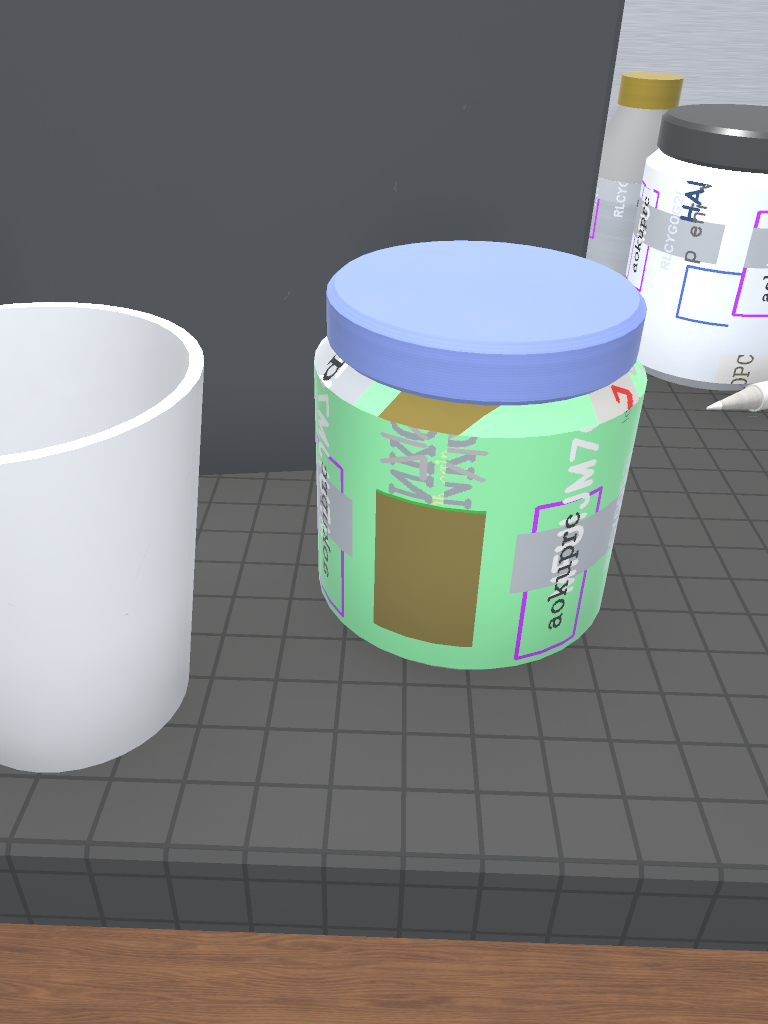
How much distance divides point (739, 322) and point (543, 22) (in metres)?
0.17

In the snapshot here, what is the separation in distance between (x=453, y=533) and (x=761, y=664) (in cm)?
10.2

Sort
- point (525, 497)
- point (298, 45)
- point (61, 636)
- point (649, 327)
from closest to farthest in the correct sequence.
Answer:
point (61, 636), point (525, 497), point (298, 45), point (649, 327)

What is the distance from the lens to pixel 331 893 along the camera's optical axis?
0.19 metres

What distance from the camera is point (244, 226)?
0.883 feet

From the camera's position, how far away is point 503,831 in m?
0.19

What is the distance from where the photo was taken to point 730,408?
1.187ft

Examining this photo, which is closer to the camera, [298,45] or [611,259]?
[298,45]

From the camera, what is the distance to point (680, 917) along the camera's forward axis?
192mm

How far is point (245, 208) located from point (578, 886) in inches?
8.28

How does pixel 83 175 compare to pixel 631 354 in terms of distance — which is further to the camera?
pixel 83 175

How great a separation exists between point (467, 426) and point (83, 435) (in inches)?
3.97

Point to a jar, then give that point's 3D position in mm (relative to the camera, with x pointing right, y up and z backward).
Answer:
[473, 447], at (20, 14, -190)

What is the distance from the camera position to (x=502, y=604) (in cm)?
21.4

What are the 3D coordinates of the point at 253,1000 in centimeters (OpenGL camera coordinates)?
(-15.2, -56.8, -100.2)

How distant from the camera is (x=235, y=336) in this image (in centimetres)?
28.9

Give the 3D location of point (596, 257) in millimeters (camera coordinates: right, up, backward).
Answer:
(113, 135, -458)

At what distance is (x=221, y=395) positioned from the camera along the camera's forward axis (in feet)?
0.98
